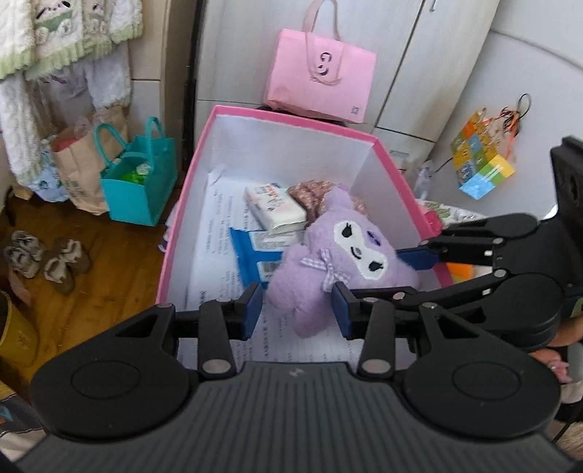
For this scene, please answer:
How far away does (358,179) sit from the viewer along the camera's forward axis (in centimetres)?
35.3

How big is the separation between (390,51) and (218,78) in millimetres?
603

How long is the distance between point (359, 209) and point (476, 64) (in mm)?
1092

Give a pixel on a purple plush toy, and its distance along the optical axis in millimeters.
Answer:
(338, 262), 168 millimeters

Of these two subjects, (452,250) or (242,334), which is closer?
(242,334)

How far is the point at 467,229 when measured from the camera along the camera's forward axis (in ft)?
0.582

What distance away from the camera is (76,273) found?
793 mm

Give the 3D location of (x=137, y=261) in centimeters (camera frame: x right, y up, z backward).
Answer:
(-60.6, -14.2, -91.7)

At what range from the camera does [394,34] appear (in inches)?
28.47

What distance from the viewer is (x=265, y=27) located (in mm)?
684

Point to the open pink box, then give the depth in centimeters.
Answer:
(292, 118), 29.1 centimeters

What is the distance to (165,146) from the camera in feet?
2.758

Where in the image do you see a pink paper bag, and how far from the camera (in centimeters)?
(320,82), 73.7 centimeters

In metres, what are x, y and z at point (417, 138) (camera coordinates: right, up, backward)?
(0.540, 0.381, -1.071)

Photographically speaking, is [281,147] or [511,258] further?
[281,147]

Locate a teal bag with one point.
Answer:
(139, 182)

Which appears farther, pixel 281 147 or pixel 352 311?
pixel 281 147

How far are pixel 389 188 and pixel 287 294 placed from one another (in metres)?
0.187

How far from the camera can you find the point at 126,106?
87.1cm

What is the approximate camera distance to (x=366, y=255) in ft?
0.590

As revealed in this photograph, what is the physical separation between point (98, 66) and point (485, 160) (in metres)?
1.331
